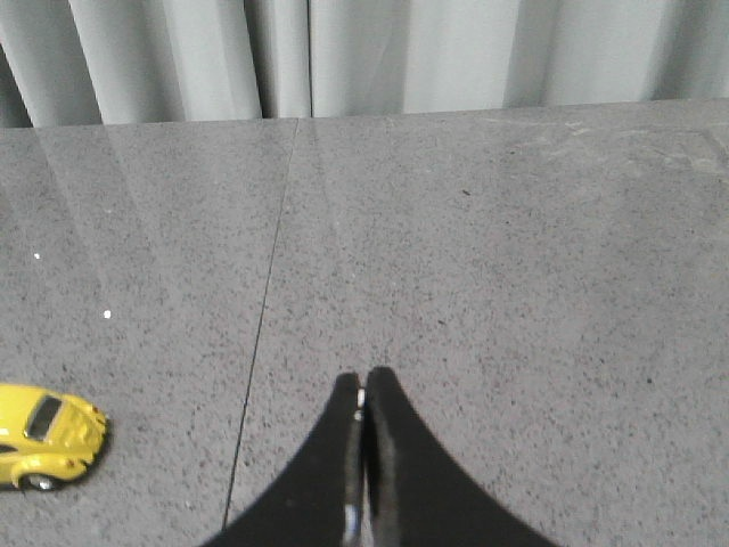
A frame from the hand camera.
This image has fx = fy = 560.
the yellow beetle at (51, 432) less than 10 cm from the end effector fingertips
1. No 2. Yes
1
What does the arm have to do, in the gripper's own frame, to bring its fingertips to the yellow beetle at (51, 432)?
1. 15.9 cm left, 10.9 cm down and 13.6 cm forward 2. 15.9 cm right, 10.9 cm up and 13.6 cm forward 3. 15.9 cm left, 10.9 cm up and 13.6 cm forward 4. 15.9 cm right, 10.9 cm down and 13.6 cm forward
1
